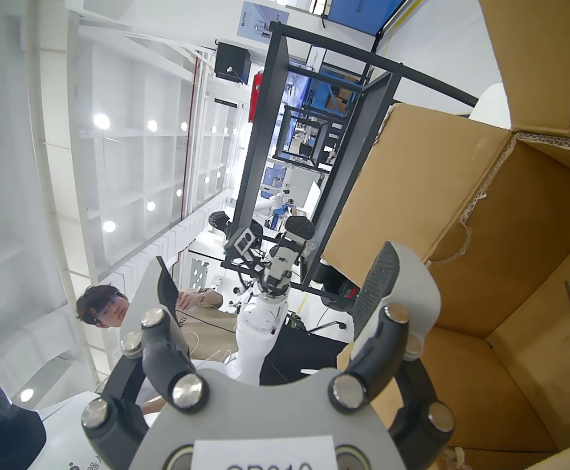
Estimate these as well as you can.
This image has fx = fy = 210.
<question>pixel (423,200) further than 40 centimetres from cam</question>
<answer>No</answer>
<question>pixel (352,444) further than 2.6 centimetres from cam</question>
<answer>Yes</answer>
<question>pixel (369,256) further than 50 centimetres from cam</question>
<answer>No</answer>
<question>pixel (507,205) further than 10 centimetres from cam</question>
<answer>Yes</answer>
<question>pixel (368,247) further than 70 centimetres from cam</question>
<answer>No</answer>
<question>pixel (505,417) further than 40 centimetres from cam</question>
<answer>No</answer>
